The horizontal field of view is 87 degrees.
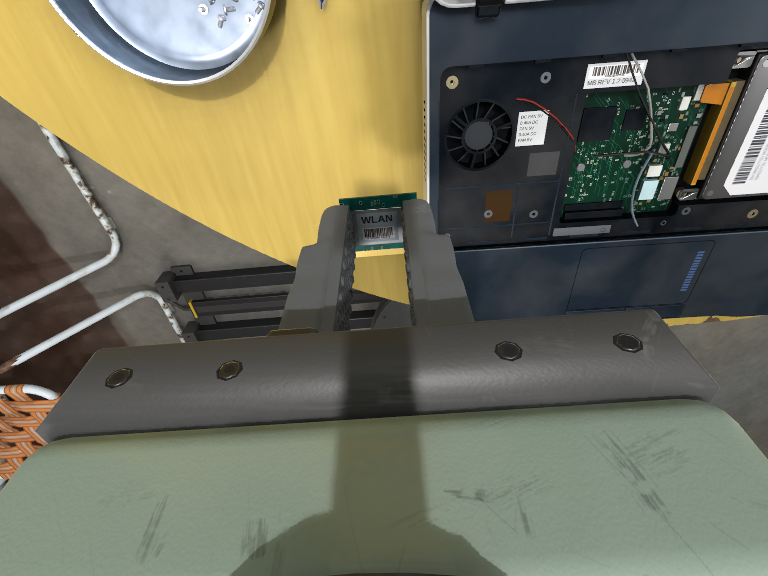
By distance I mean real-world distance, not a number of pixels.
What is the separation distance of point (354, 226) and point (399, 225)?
1.8 cm

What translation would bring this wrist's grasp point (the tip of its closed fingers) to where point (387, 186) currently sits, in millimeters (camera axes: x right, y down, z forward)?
(4, -33, 69)

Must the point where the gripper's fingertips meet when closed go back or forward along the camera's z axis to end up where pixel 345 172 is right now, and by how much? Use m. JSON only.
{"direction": "forward", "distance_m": 0.063}

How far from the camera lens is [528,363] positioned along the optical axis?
0.069 meters

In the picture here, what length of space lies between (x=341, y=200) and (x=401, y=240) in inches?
1.14

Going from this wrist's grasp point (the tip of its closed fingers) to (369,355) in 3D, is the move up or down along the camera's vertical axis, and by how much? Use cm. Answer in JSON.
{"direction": "down", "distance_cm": 3.8}

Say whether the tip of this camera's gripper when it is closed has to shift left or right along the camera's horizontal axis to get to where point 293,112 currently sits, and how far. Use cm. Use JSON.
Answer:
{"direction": "left", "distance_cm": 4.4}

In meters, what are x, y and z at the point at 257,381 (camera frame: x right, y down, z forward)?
(-0.022, 0.016, 0.071)

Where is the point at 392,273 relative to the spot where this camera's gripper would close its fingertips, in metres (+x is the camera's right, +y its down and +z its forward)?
(0.008, 0.016, 0.105)

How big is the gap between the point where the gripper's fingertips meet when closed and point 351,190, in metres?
0.078

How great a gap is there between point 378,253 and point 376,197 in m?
0.025

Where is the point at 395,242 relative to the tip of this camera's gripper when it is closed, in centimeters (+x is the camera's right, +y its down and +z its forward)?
(0.7, 0.7, 0.3)

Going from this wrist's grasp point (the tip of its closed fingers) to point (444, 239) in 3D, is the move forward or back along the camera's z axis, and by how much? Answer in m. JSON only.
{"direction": "back", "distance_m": 0.034}

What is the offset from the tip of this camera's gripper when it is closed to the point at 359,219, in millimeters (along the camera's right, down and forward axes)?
(-7, -2, -3)

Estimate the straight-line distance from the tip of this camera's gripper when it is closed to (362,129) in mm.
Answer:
77

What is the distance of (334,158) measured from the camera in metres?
0.220

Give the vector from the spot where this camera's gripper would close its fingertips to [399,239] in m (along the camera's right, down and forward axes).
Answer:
(0.009, 0.006, 0.002)

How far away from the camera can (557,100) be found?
0.187 meters

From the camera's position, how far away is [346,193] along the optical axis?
23.3 centimetres

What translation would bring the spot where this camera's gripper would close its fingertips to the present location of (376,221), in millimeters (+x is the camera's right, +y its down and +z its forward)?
(0, -1, -3)
